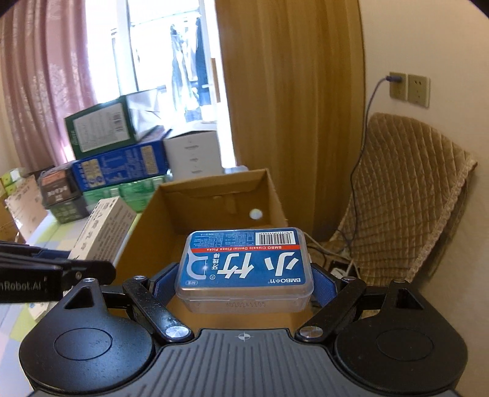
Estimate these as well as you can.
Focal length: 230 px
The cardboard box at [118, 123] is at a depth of 17.4 in.
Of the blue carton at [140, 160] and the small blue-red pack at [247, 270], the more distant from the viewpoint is the blue carton.
